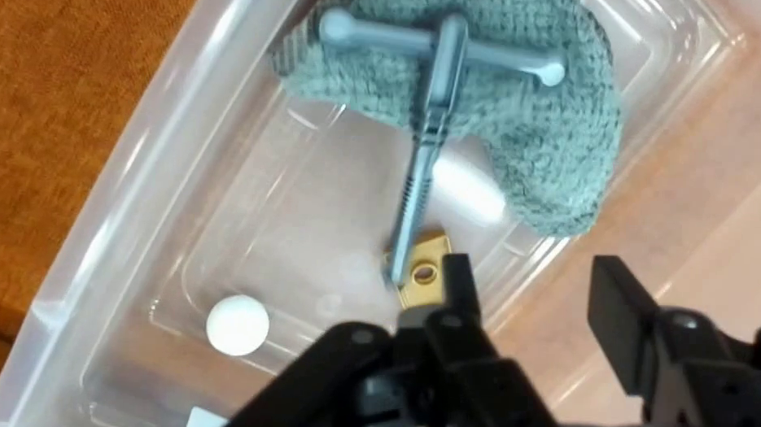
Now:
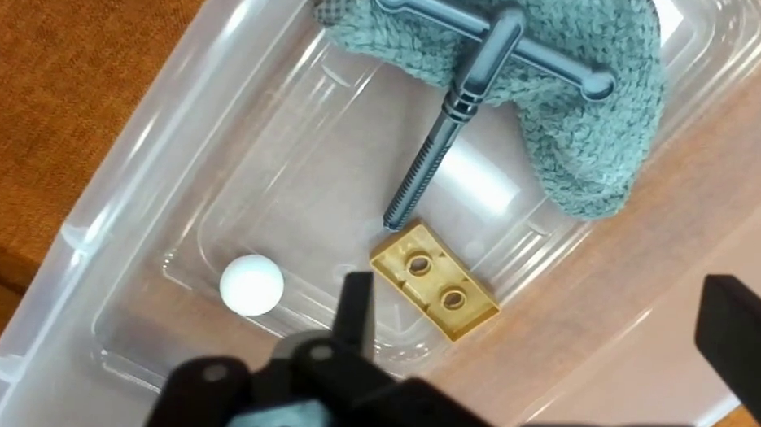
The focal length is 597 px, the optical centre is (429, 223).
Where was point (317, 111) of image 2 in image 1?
[288, 153]
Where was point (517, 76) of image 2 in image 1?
[475, 110]
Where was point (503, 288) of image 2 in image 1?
[486, 310]
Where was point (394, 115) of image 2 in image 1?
[364, 152]
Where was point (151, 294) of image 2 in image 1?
[139, 342]
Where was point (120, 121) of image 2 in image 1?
[97, 178]
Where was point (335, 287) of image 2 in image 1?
[322, 321]
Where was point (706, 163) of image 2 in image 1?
[674, 178]
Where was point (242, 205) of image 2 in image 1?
[224, 248]
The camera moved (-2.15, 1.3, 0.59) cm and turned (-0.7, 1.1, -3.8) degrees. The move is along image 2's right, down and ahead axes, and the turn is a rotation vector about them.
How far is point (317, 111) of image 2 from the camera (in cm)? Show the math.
In image 1: (288, 153)
Lens distortion: small
With the camera's turn undone = (288, 153) rotated by (0.7, -1.1, 3.8) degrees = (281, 136)
Parallax in x = 281 − 317 = -36 px
Pixels from centre = 281 − 429 = -148 px
Depth = (focal length × move right − pixels from centre × move ahead) ÷ parallax = (597 × (-2.15) − (-148) × 0.59) ÷ (-36) = (-1283.55 − (-87.32)) ÷ (-36) = -1196.23 ÷ (-36) = 33.2 cm
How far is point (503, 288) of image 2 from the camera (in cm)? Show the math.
In image 1: (486, 310)
Lens distortion: small
With the camera's turn undone = (486, 310) rotated by (0.7, -1.1, 3.8) degrees = (469, 306)
Parallax in x = 469 − 503 = -34 px
Pixels from centre = 469 − 429 = 40 px
Depth = (focal length × move right − pixels from centre × move ahead) ÷ parallax = (597 × (-2.15) − 40 × 0.59) ÷ (-34) = (-1283.55 − 23.6) ÷ (-34) = -1307.15 ÷ (-34) = 38.4 cm
